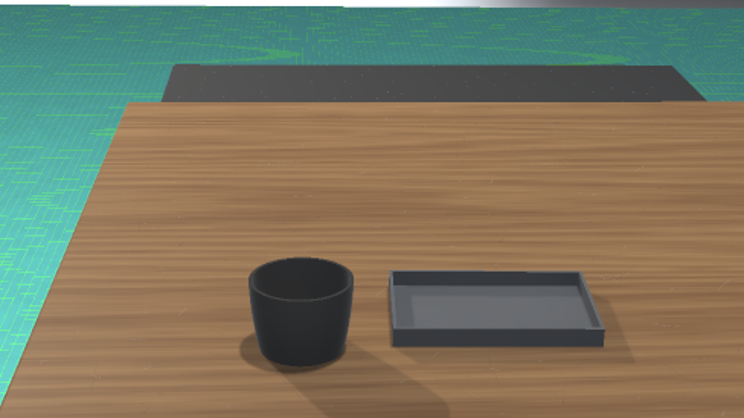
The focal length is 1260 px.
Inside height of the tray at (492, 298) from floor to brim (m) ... 0.009 m
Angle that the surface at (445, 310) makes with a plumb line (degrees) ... 90 degrees
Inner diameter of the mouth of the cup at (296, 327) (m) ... 0.050 m
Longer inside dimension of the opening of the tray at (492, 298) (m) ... 0.108 m
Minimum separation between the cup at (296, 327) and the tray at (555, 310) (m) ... 0.023 m
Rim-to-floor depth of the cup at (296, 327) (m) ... 0.035 m
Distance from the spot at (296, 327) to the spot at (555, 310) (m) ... 0.158 m
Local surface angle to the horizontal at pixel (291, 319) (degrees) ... 86 degrees
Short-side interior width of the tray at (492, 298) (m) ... 0.070 m
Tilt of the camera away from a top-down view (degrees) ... 68 degrees
